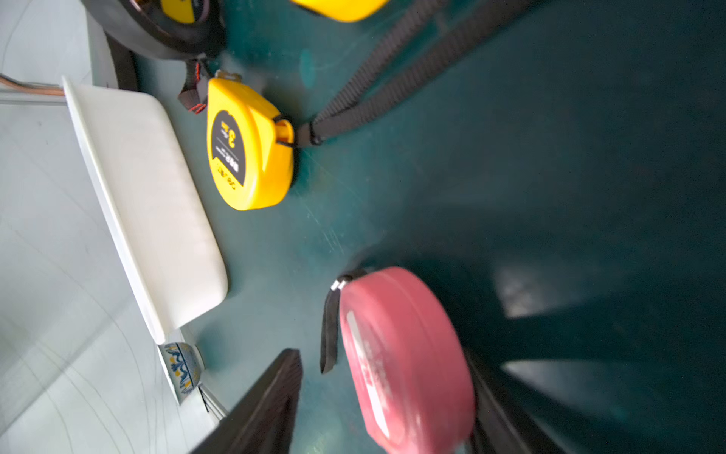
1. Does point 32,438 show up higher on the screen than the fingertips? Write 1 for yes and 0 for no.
0
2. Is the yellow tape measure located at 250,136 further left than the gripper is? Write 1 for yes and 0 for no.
1
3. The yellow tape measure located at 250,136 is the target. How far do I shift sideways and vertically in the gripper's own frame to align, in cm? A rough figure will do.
left 6 centimetres, up 7 centimetres
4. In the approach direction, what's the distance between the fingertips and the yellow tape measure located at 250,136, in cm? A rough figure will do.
6 centimetres
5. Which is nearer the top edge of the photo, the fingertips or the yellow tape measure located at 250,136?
the yellow tape measure located at 250,136
